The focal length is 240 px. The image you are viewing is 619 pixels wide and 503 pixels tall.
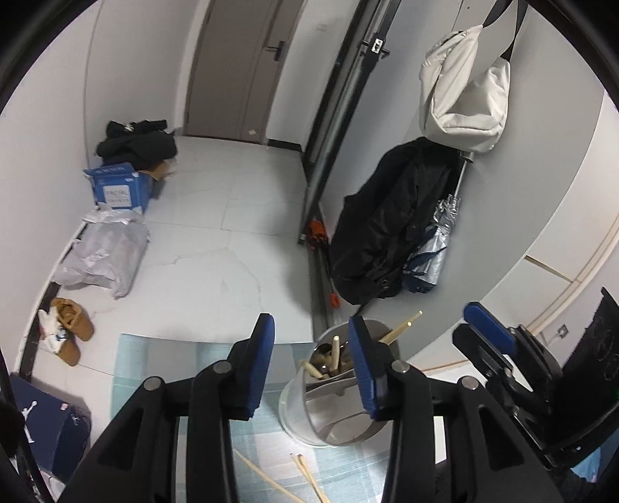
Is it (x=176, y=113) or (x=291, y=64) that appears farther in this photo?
(x=176, y=113)

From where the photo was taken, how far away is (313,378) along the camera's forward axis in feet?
0.62

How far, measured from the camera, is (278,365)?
328mm

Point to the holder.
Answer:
(329,410)

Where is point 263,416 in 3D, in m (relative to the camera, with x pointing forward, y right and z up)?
(0.269, -0.061, -0.204)

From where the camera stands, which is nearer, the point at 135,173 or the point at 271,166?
the point at 135,173

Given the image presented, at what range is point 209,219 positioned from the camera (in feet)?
3.79

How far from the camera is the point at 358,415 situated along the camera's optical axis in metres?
0.21

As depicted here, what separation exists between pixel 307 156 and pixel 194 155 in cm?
99.9

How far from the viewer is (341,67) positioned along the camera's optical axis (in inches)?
55.02

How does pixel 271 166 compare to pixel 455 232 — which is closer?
pixel 455 232

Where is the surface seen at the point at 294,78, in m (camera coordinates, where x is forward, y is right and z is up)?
(1.679, -0.129, 1.682)

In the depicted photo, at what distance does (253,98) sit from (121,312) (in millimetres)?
2068

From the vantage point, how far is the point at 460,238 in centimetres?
43.4

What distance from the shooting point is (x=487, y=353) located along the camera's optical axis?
10.9cm

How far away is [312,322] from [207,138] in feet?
6.75

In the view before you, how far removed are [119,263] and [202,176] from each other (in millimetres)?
977

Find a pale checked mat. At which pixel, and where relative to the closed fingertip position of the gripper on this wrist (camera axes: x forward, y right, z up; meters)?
[163, 360], offset (0.142, -0.207, -0.102)

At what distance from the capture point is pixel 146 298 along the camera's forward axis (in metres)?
0.74
